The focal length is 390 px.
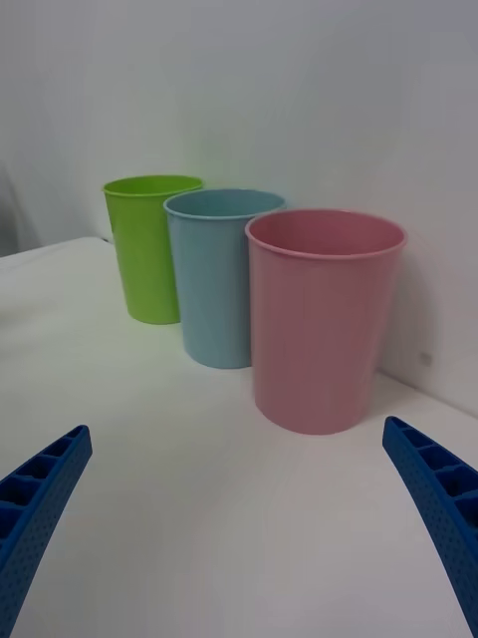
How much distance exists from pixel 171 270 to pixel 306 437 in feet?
1.082

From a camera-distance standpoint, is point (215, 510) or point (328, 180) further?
point (328, 180)

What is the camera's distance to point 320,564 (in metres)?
0.328

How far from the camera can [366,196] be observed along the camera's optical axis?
0.476 m

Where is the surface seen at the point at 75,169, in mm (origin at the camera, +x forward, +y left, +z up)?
(1059, 435, 414)

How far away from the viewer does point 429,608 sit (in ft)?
0.978

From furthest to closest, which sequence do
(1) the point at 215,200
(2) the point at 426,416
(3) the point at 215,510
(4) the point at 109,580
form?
(1) the point at 215,200, (2) the point at 426,416, (3) the point at 215,510, (4) the point at 109,580

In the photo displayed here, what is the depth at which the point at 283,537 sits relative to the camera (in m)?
0.350

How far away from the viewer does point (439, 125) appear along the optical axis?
39.2cm

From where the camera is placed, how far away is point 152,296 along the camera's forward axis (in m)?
0.651

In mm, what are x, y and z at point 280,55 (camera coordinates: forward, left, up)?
(492, -58, 339)

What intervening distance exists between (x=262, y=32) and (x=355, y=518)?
57.9 cm

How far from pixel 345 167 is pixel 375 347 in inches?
8.96

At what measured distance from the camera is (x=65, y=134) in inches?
40.30

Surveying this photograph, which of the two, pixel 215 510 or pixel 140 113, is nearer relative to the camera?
pixel 215 510

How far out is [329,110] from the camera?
472 millimetres

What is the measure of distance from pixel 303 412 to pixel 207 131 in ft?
1.548

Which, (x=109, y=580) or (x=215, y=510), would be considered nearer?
(x=109, y=580)

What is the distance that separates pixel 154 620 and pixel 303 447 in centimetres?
21.8

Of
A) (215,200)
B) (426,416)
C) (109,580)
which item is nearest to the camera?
(109,580)

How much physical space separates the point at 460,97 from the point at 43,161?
1.200 meters

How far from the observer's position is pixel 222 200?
589mm

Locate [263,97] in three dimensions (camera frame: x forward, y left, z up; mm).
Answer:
(534, -39, 309)
